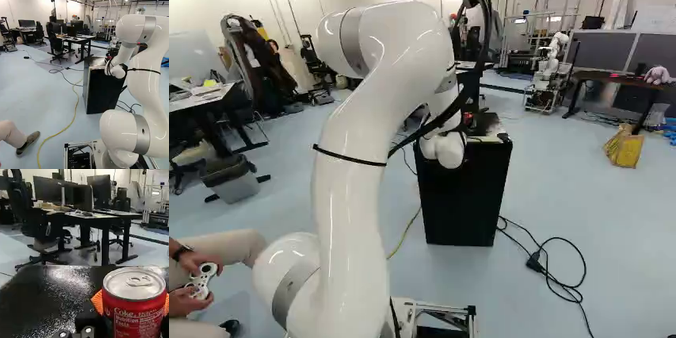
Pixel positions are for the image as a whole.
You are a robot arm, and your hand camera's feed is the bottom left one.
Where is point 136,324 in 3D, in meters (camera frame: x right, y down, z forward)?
(0.040, 0.057, 0.115)

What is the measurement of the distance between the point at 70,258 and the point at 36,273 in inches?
94.32

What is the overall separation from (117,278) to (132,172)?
8.40 meters

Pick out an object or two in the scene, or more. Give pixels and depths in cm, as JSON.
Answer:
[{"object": "red drink can", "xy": [134, 332], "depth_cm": 11.8}]

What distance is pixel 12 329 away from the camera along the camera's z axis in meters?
0.28

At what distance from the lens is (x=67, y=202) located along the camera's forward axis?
2726 millimetres

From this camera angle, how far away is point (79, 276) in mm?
430

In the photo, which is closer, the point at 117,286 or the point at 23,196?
the point at 117,286

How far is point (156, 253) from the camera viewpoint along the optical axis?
310.6cm

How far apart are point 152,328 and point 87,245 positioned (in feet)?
11.06

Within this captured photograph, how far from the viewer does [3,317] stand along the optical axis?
0.30 metres

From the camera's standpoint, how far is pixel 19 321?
0.29m

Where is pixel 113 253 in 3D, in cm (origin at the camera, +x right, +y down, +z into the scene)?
(54.6, 0.0, 302.3)

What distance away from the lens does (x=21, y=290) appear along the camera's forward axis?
1.246ft

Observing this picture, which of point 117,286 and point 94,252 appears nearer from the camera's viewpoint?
point 117,286

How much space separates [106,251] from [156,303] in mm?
2076

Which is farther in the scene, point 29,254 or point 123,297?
point 29,254

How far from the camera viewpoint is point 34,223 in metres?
1.96
